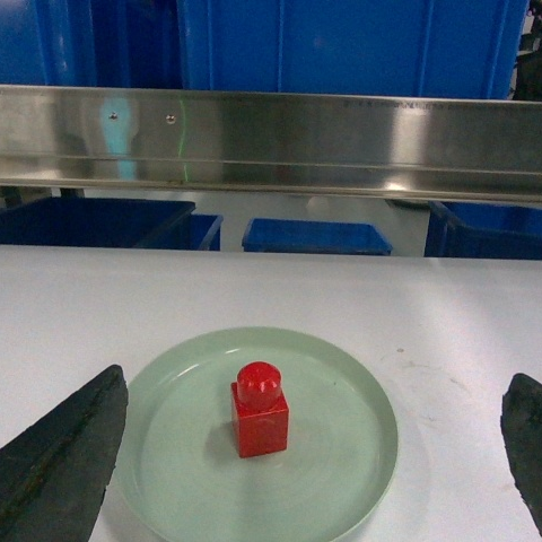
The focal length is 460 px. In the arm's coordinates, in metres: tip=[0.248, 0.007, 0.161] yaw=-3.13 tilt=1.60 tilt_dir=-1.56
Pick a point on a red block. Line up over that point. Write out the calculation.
Red block: at (260, 410)
Where the gripper would land: below the picture
Error right in the picture ≈ -0.016 m
Error up in the picture ≈ 0.124 m
Picture right, in the arm's axes = (cos(yaw), sin(yaw)) = (cos(-3.13), sin(-3.13)) = (-1.000, -0.012)
Picture up, in the arm's axes = (-sin(yaw), cos(yaw)) = (0.012, -1.000)
Move = error right * picture right + error up * picture up = -0.016 * (-1.000, -0.012) + 0.124 * (0.012, -1.000) = (0.017, -0.124) m
Target = tip + move = (0.248, 0.007) + (0.017, -0.124) = (0.265, -0.117) m
Distance to move = sqrt(0.017^2 + (-0.124)^2) = 0.125 m
Lined up before moving (within 0.02 m)? 0.125 >= 0.02, so no
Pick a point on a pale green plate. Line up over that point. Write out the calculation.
Pale green plate: at (357, 451)
Where the gripper would land: below the picture
Error right in the picture ≈ 0.049 m
Error up in the picture ≈ 0.129 m
Picture right, in the arm's axes = (cos(yaw), sin(yaw)) = (cos(-3.13), sin(-3.13)) = (-1.000, -0.012)
Picture up, in the arm's axes = (-sin(yaw), cos(yaw)) = (0.012, -1.000)
Move = error right * picture right + error up * picture up = 0.049 * (-1.000, -0.012) + 0.129 * (0.012, -1.000) = (-0.047, -0.130) m
Target = tip + move = (0.248, 0.007) + (-0.047, -0.130) = (0.201, -0.123) m
Distance to move = sqrt((-0.047)^2 + (-0.130)^2) = 0.138 m
Lined up before moving (within 0.02 m)? 0.138 >= 0.02, so no
